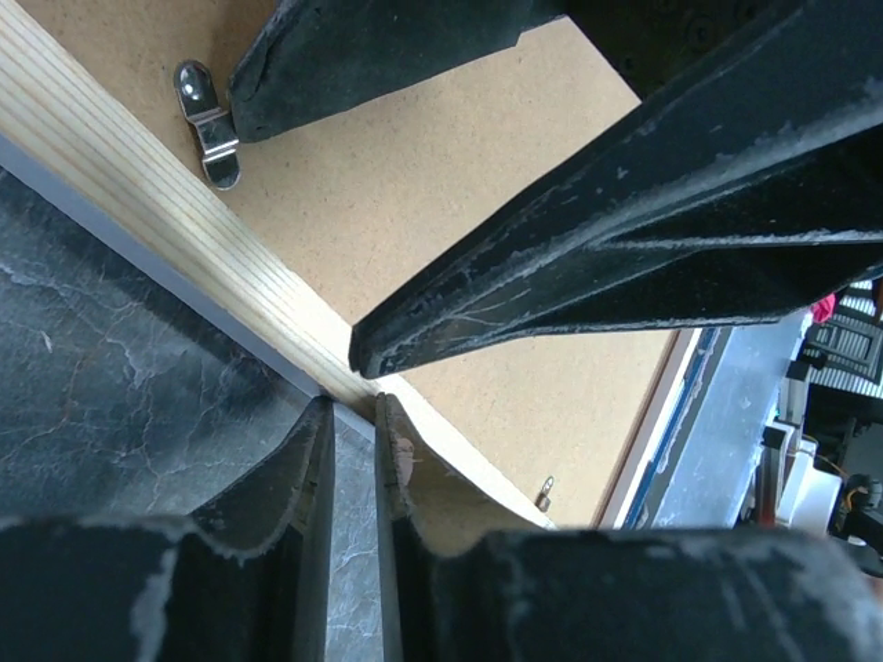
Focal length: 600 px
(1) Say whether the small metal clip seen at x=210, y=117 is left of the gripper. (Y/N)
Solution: Y
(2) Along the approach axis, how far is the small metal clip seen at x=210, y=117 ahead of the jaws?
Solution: The small metal clip seen at x=210, y=117 is 1.8 centimeters ahead.
